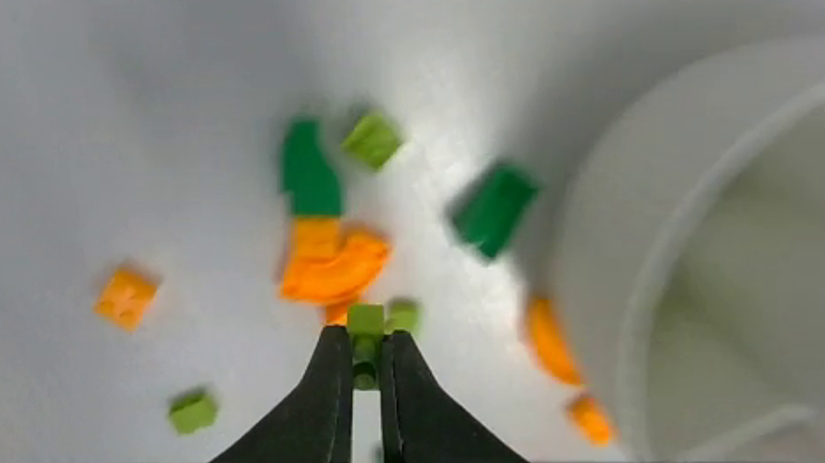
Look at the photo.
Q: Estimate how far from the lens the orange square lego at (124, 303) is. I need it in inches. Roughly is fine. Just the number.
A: 10
